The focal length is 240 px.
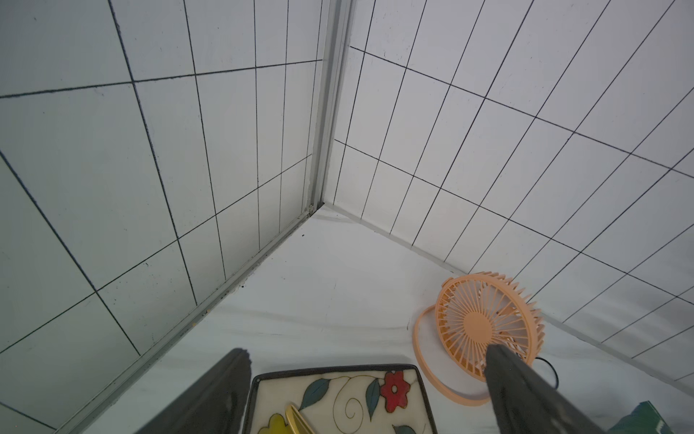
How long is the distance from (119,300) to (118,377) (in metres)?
0.098

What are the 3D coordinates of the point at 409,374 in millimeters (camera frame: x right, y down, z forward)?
(76, 198, 325)

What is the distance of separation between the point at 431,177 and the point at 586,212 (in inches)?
9.34

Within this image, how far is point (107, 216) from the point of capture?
9.19 inches

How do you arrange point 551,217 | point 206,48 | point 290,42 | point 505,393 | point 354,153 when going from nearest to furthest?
point 505,393 → point 206,48 → point 290,42 → point 551,217 → point 354,153

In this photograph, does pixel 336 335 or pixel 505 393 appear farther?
pixel 336 335

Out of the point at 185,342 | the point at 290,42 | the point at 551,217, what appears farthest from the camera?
the point at 551,217

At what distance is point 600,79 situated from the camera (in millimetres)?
307

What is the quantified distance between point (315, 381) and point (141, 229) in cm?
25.5

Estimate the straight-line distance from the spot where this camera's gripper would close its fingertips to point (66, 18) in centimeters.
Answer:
26.6

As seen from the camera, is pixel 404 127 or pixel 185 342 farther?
pixel 404 127

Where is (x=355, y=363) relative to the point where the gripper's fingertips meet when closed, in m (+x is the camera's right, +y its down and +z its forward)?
(0.004, 0.130, 0.223)

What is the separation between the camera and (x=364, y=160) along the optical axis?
1.656ft

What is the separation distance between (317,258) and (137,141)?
29.1cm

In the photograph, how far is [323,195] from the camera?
0.587m

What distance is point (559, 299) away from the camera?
17.71 inches

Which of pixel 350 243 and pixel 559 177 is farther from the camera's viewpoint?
pixel 350 243

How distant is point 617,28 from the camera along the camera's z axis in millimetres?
283

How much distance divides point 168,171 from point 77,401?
248mm

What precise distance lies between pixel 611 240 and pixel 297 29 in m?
0.559

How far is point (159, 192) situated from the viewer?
0.882ft

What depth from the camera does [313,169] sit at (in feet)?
1.754

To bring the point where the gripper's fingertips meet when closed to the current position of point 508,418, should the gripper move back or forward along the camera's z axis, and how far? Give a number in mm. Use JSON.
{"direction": "back", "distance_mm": 21}

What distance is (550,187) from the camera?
0.379 metres

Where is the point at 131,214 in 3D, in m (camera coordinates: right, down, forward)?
(-0.231, -0.002, 0.253)

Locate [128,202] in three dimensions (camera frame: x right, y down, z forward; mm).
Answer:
(-227, -13, 245)

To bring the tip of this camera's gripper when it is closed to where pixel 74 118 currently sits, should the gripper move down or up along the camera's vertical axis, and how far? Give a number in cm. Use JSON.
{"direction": "up", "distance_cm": 12.1}
